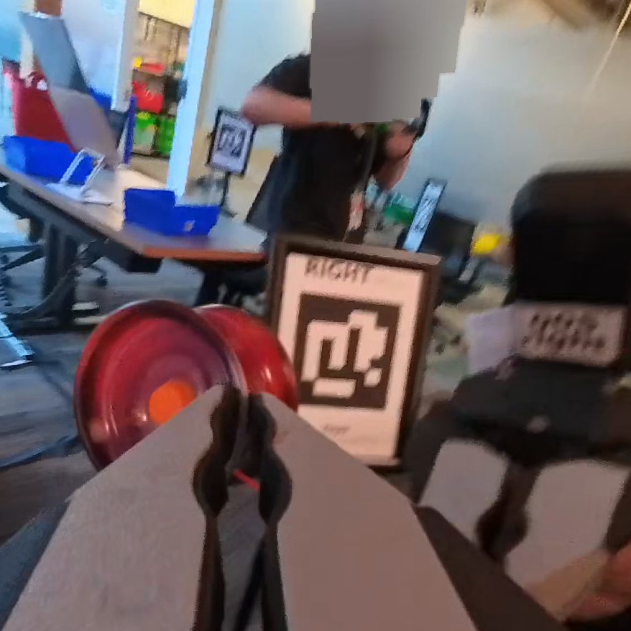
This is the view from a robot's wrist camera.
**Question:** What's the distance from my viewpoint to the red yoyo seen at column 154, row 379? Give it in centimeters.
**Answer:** About 15.2 cm from the camera.

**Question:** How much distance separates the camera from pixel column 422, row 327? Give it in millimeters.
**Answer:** Close to 853 mm.

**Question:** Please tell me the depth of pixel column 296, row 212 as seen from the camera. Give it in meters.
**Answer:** Pixel column 296, row 212 sits about 2.296 m away.

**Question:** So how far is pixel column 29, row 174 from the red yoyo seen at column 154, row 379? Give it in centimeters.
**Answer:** Straight line: 248.8 cm.

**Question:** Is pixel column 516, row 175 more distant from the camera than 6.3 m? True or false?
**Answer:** false

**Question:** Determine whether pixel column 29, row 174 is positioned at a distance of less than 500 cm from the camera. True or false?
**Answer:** true

